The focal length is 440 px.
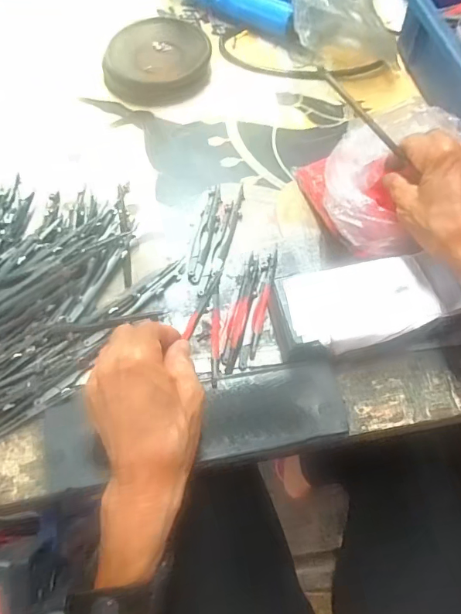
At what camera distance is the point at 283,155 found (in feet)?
1.510

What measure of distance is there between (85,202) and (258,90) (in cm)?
24.3

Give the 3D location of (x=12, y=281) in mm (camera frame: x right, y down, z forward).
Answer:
(-173, -20, 350)

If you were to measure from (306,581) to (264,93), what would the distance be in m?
0.545

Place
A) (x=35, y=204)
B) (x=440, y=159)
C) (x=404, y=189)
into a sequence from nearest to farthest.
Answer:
(x=440, y=159), (x=404, y=189), (x=35, y=204)

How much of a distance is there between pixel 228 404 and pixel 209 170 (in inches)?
9.63

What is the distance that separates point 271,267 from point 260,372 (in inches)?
3.94

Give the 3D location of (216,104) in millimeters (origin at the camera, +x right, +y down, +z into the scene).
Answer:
(-16, -225, 491)

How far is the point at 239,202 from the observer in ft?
1.397

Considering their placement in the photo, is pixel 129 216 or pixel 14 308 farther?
pixel 129 216

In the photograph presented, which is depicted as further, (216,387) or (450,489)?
(450,489)

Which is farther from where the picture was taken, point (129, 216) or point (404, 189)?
point (129, 216)

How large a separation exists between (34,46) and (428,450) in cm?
65.1

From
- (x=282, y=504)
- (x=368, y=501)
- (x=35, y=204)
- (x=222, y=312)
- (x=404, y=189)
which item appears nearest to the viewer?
(x=404, y=189)

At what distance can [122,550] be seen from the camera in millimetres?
230

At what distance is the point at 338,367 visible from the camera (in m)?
0.351

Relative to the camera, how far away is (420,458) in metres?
0.453

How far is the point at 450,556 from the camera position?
0.413m

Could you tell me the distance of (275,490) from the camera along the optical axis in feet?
2.858

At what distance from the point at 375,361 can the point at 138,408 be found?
20.3cm

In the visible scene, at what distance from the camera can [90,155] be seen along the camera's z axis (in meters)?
0.451

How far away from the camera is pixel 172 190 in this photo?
43.4 cm

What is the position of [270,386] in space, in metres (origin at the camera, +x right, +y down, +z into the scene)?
(0.030, 0.060, 0.333)
